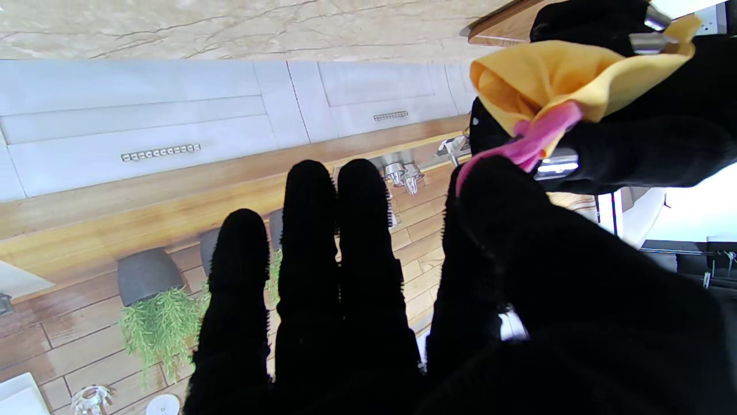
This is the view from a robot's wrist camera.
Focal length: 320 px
The distance between the lens and pixel [385, 135] is 540 millimetres.
The estimated depth of the cloth seen at [535, 75] from the camera is 112 millimetres.
Seen from the camera, the strip seen at [535, 141] lies at a depth of 106 millimetres.
Going straight from the strip seen at [535, 141] to the cloth seen at [535, 75] covers 26 millimetres.
